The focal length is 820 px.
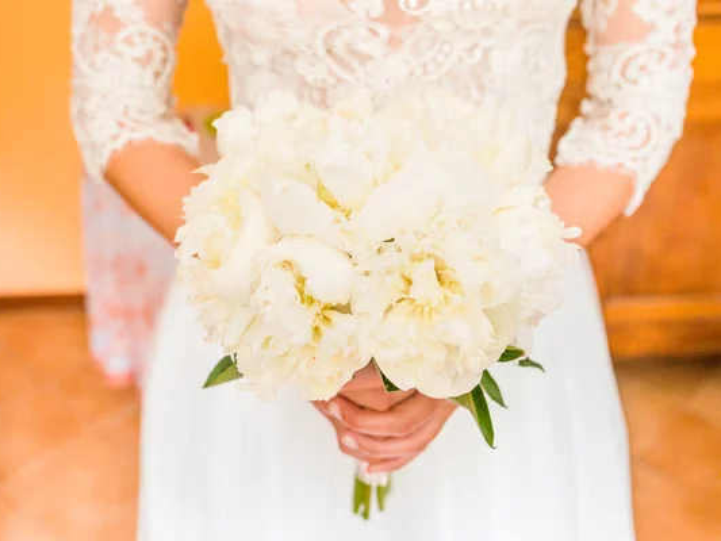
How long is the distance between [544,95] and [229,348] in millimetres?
562

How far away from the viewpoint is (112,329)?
232cm

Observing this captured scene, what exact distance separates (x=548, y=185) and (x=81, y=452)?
1653 mm

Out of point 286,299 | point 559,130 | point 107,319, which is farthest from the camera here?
point 107,319

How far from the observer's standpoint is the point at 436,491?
0.95 meters

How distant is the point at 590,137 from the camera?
97 cm

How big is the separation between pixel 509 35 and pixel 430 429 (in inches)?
17.6

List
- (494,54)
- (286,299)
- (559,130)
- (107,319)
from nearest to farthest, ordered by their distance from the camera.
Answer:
1. (286,299)
2. (494,54)
3. (559,130)
4. (107,319)

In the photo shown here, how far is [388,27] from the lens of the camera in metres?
0.90

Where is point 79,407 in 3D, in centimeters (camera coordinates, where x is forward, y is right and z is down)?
(233, -81, 40)

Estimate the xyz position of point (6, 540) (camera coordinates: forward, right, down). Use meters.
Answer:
(1.94, -0.85, 0.65)

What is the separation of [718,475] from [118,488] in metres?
1.53

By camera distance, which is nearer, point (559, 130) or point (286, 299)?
point (286, 299)

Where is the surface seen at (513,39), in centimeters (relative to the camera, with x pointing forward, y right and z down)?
(93, 17, -26)

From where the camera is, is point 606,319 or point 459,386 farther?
point 606,319

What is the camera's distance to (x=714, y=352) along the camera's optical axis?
2.36 m

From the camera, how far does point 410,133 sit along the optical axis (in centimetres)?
65

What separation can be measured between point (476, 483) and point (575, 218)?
0.32 metres

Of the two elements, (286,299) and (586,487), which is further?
(586,487)

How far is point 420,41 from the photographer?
915mm

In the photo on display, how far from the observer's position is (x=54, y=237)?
264 cm

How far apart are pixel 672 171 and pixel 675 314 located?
423mm

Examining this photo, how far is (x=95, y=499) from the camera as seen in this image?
205cm
